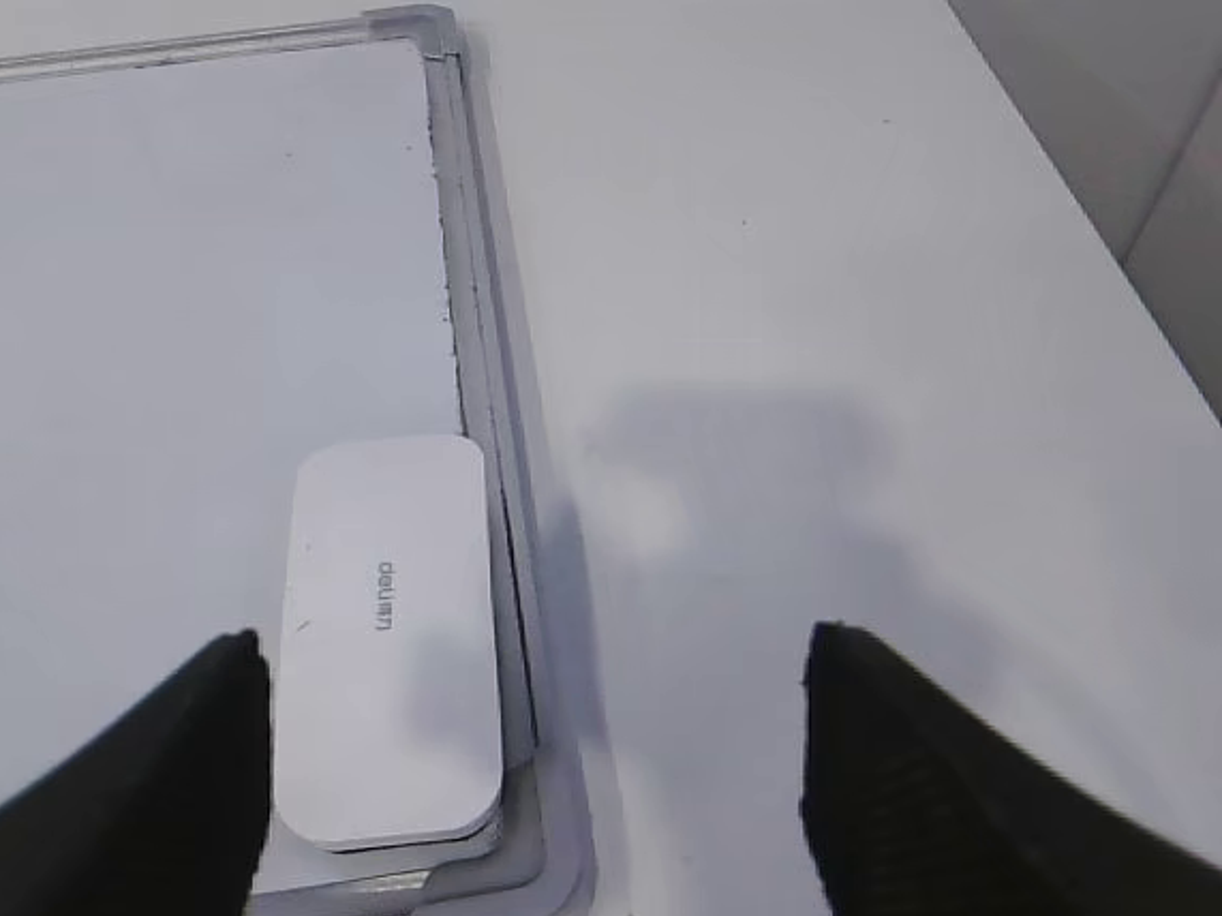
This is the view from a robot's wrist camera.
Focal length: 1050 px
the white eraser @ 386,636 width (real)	6.1 cm
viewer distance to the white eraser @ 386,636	29.8 cm
